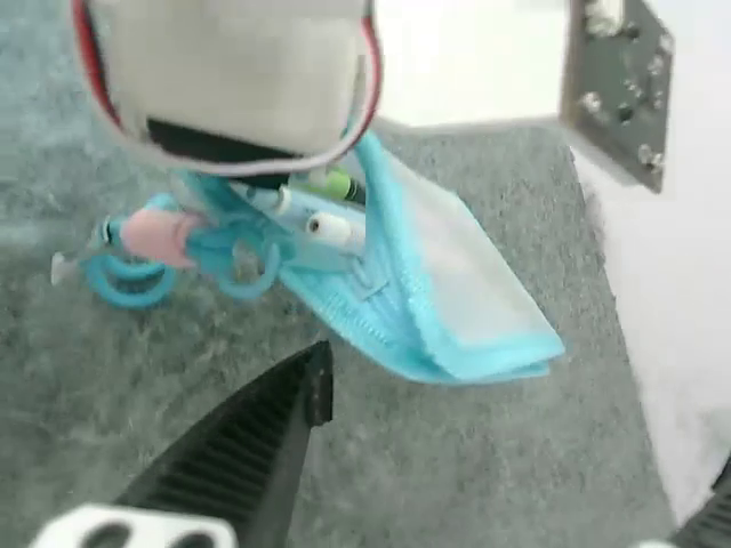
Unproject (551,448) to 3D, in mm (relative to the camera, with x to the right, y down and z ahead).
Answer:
(136, 128, 372)

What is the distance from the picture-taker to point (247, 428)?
99mm

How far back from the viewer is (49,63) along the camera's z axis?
241 mm

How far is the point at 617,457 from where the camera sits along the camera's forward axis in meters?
0.411

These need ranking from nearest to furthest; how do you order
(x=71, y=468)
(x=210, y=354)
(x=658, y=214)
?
(x=71, y=468) < (x=210, y=354) < (x=658, y=214)

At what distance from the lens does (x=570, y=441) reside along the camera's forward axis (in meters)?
0.384

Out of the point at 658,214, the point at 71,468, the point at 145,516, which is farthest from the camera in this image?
the point at 658,214

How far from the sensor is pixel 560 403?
38.7 cm

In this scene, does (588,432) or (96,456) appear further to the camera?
(588,432)

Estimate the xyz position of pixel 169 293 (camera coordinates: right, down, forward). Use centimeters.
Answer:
(-9.2, 1.2, 24.9)

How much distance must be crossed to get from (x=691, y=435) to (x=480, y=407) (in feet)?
0.665

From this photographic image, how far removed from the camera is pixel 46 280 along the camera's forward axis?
0.732 ft

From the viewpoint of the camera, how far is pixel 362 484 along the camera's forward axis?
0.286 meters

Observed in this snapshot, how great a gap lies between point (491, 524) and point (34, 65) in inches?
14.06

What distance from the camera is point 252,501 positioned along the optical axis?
0.275ft

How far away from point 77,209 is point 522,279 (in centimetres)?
29.1

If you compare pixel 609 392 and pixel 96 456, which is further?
pixel 609 392

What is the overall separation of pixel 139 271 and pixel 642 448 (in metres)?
0.414

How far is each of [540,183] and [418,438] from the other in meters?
0.226

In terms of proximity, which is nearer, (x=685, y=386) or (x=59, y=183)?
(x=59, y=183)

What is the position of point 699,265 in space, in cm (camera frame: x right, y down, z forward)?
(24.6, -0.3, 37.8)

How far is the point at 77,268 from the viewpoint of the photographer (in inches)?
9.07

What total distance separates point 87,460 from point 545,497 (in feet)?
0.955
